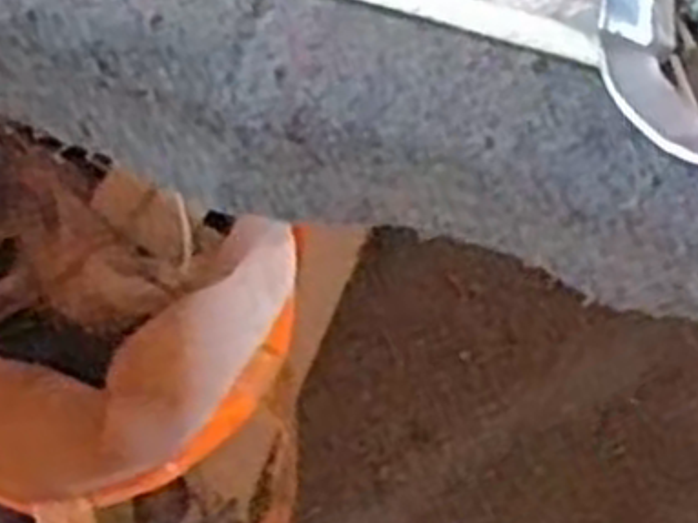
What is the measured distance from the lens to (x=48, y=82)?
38.2cm

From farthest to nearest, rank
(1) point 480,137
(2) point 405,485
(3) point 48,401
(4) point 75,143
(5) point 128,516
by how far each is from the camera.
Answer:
(2) point 405,485 → (5) point 128,516 → (3) point 48,401 → (4) point 75,143 → (1) point 480,137

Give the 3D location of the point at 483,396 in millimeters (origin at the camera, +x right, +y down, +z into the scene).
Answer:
(94, 93, 946)

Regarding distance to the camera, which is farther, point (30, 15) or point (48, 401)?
point (48, 401)

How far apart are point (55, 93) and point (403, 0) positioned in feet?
0.343

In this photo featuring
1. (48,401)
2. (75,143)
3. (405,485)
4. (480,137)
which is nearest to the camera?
(480,137)

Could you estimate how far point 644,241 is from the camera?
1.079 ft

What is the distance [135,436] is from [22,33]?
0.345 m

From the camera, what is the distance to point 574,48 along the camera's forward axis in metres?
0.338

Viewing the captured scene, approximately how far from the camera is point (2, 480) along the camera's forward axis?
2.131 feet

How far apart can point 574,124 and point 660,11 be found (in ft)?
0.113

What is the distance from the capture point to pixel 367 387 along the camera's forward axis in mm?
937

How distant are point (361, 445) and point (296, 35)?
0.604 m

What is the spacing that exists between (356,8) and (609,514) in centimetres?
64.2

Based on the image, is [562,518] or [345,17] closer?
[345,17]

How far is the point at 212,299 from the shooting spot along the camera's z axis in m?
0.686

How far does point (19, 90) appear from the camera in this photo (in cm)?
39.1

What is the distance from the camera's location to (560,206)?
1.081 ft

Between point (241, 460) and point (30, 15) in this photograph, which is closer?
point (30, 15)

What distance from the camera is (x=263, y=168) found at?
365 mm

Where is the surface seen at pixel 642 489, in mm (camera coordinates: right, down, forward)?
(199, 154, 923)

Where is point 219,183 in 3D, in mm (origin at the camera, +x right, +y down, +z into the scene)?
(-36, -22, 379)
